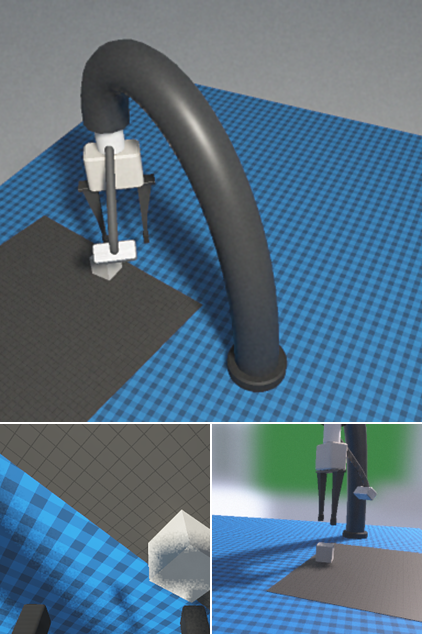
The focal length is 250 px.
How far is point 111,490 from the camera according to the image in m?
0.167

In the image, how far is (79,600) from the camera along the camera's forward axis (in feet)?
0.790

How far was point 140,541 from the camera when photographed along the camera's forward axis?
0.190 m

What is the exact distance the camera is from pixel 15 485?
175 millimetres

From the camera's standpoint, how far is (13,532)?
0.654 feet

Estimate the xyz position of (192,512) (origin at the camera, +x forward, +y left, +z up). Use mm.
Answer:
(169, -61, 12)

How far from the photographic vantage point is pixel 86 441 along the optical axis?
5.93 inches

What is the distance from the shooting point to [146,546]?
0.192 m

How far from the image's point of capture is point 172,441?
144 millimetres

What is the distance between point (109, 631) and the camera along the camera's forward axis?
0.878 feet
